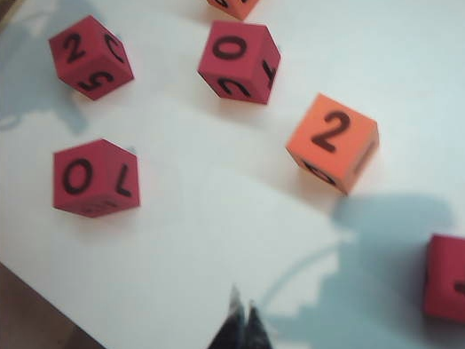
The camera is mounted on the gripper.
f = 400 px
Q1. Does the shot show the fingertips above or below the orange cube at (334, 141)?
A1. Below.

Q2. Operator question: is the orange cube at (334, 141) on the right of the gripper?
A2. Yes.

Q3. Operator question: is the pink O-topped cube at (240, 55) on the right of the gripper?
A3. No.

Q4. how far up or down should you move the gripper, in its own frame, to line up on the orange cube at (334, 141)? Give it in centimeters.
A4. down 6.1

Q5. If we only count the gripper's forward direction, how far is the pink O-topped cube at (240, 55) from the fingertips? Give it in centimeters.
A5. 27.2

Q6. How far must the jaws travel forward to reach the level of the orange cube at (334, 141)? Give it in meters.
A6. 0.198

